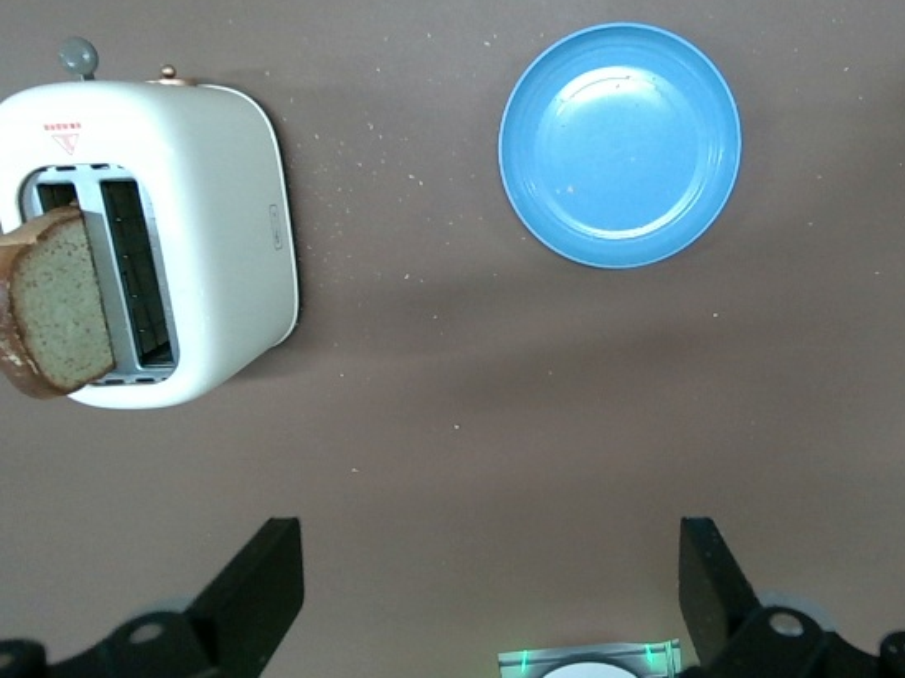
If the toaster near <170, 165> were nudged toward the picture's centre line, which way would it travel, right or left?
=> right
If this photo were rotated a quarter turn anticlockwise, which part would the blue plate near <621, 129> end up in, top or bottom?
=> top
